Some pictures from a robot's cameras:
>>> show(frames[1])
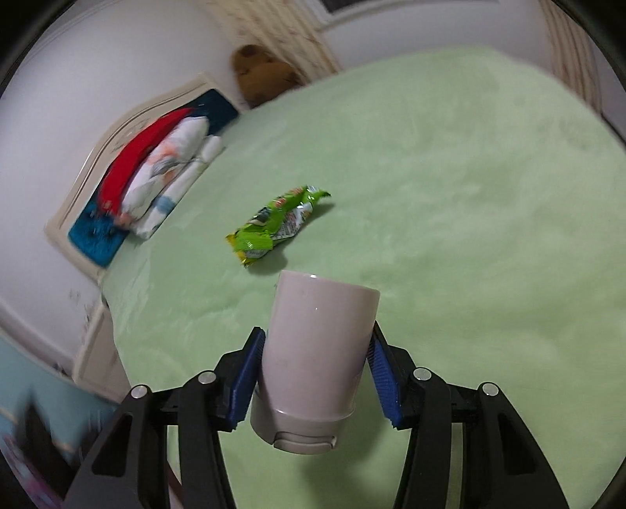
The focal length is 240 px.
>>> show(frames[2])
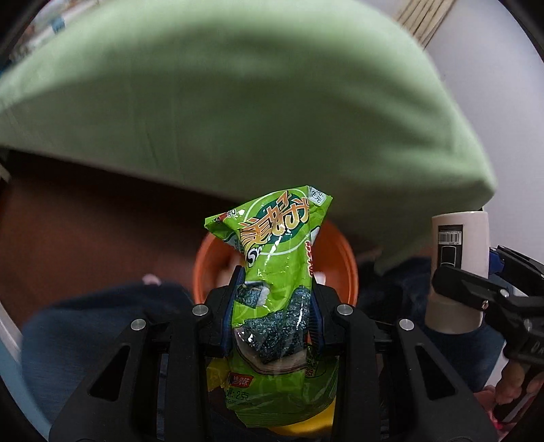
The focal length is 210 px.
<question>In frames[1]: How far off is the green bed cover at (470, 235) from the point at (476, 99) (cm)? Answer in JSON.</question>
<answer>{"result_cm": 35.5}</answer>
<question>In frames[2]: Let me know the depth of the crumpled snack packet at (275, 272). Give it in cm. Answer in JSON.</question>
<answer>{"result_cm": 8.6}</answer>
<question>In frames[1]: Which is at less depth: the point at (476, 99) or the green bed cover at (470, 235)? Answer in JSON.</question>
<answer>{"result": "green bed cover at (470, 235)"}</answer>
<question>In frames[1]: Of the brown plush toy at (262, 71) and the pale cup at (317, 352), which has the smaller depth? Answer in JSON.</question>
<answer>{"result": "pale cup"}</answer>
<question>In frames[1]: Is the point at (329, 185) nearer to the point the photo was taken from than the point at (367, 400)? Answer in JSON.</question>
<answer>{"result": false}</answer>
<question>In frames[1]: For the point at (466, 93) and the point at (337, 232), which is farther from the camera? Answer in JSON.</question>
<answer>{"result": "point at (466, 93)"}</answer>
